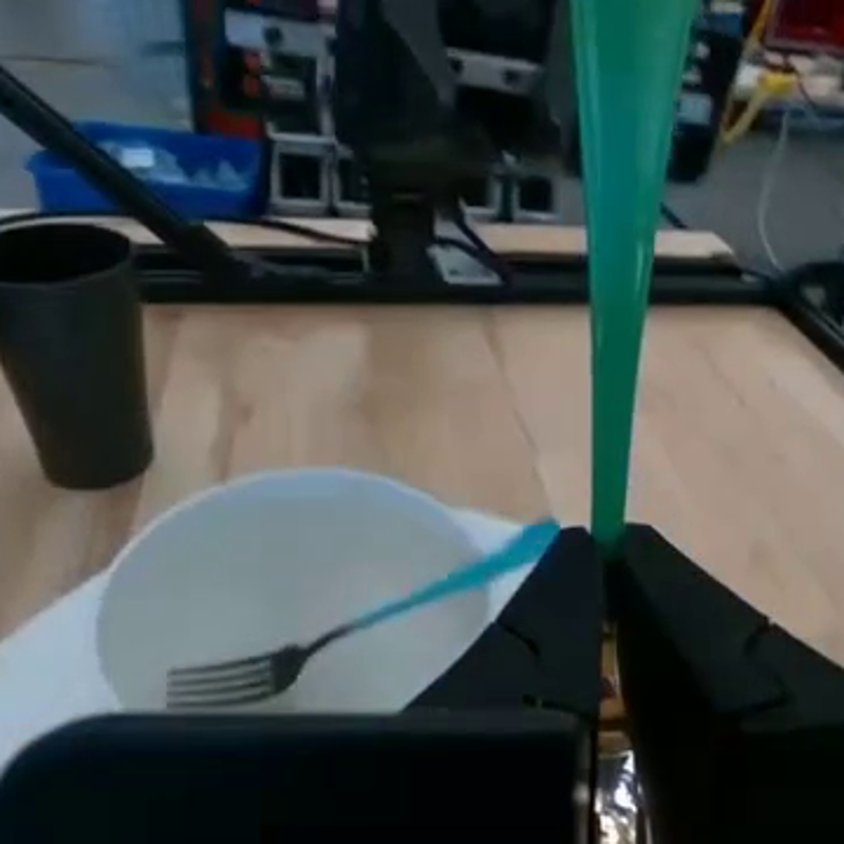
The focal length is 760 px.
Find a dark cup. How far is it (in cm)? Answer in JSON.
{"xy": [87, 383], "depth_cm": 38.3}
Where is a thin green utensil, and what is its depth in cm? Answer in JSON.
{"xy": [641, 43], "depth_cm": 8.6}
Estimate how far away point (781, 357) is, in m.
0.652
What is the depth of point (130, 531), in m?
0.401
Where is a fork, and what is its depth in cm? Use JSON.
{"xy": [254, 678], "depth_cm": 31.6}
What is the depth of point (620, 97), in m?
0.089
